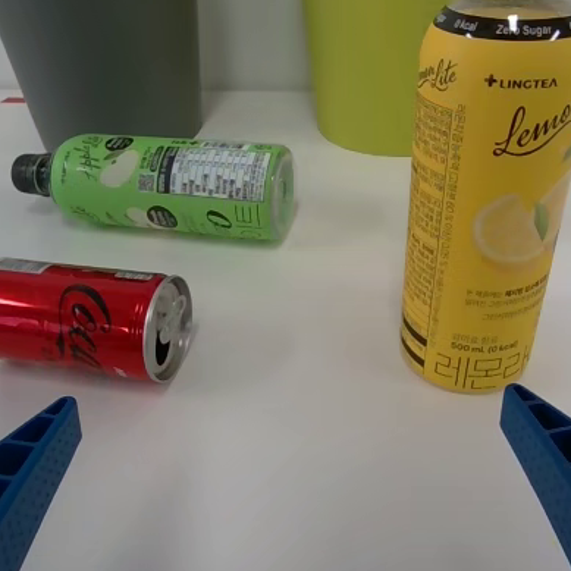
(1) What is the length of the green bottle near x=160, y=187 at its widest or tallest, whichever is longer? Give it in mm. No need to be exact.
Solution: about 210 mm
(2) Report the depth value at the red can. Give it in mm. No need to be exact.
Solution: about 268 mm
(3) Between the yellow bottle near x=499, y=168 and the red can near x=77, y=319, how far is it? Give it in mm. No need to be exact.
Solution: about 196 mm
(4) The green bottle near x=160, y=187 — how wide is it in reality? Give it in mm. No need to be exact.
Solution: about 63 mm
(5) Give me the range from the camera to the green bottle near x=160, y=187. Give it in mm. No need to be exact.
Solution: about 374 mm
